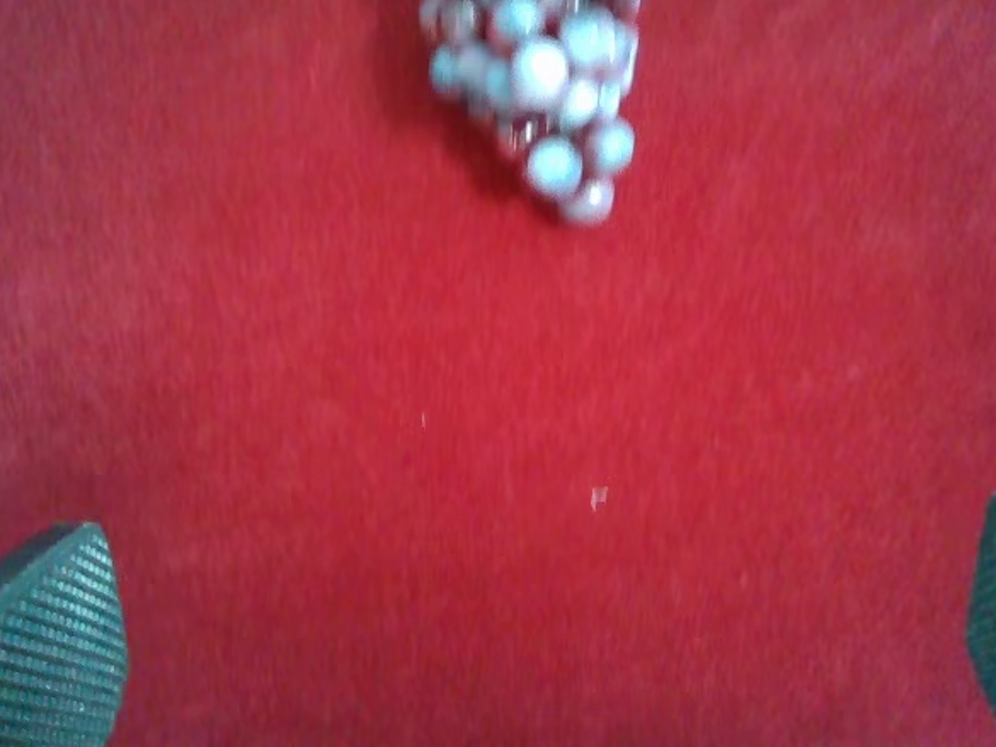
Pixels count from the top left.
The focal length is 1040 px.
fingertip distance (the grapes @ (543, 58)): 8.5 inches
